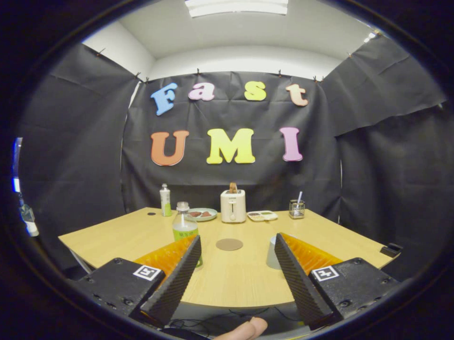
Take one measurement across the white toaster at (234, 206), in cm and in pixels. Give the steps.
Physical span: about 12.6 cm
Edges: (221, 207), (245, 206)
Apparent span = sqrt((245 - 221)^2 + (207 - 206)^2) = 24 px
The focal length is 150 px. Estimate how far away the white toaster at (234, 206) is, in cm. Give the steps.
Depth = focal length * physical span / apparent span = 150 * 12.6 / 24 = 78.8 cm
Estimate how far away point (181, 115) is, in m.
1.11
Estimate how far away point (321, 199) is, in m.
1.08
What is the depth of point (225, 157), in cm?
110.2
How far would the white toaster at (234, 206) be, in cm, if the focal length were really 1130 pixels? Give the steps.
Depth = focal length * physical span / apparent span = 1130 * 12.6 / 24 = 593.2 cm
